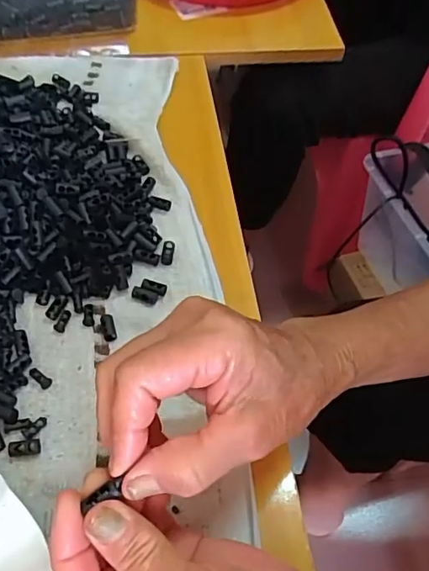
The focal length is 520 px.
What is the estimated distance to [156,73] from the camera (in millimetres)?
549

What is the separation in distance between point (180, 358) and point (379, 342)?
0.126 meters

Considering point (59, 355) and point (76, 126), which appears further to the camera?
point (76, 126)

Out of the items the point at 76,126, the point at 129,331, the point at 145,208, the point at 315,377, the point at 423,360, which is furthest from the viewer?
the point at 76,126

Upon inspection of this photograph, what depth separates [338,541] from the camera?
747 mm

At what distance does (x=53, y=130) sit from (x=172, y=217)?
0.454 ft

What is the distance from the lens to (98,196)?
1.322 ft

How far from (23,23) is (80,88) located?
118 mm

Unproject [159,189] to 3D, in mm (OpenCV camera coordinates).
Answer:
(-48, -79, 446)

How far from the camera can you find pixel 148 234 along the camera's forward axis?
40.5 cm

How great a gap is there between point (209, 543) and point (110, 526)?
6.1cm

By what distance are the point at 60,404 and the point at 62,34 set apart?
17.16 inches

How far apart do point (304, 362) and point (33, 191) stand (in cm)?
25.2

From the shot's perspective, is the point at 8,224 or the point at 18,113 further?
the point at 18,113

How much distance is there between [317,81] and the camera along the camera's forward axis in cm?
69.5

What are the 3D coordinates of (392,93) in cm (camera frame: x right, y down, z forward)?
(24.6, -26.3, 76.8)

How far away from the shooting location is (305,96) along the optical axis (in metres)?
0.705

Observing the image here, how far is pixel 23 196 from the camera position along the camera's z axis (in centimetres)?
37.8

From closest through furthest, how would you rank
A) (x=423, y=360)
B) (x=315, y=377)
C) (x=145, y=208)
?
(x=315, y=377) < (x=423, y=360) < (x=145, y=208)

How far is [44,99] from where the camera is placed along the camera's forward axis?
1.605 ft

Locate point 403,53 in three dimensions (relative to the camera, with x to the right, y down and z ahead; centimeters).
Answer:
(25.0, -30.5, 73.9)

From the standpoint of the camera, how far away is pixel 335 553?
743 mm

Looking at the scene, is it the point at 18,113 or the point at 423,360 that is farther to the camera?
the point at 18,113
